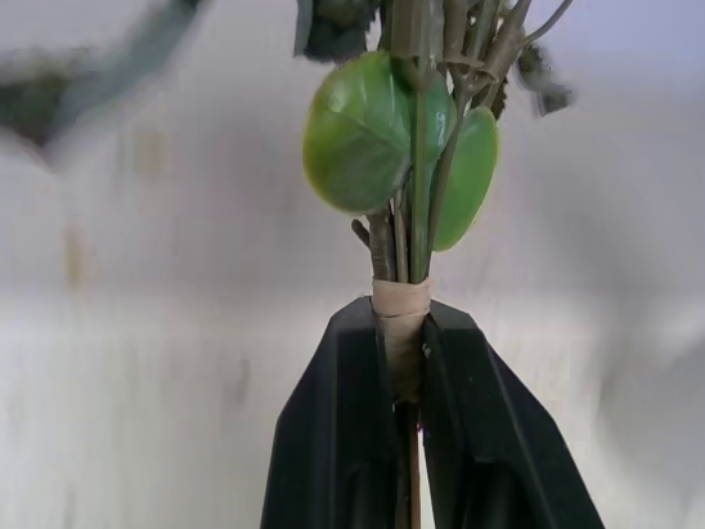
Prompt: What's the depth of point [427, 416] in this frame? Tell me briefly.
Response: Point [427, 416] sits about 79 mm away.

Prompt: Would you say point [67, 474] or point [326, 350] is farther from the camera? Tell me briefly.
Response: It would be point [67, 474].

Prompt: Point [595, 511]: less than 40 mm from camera? (yes/no)
Response: no

Prompt: Which of point [456, 134] and point [44, 426] is the camera farther from? Tell me briefly.
Response: Point [44, 426] lies farther out.

Prompt: camera to point [55, 385] distance pls
Tell me briefly.
Response: It's 228 mm away.

Prompt: What is the Euclidean distance between point [44, 426] and point [55, 385]? Tell me briefly.
Response: Roughly 20 mm in a straight line.

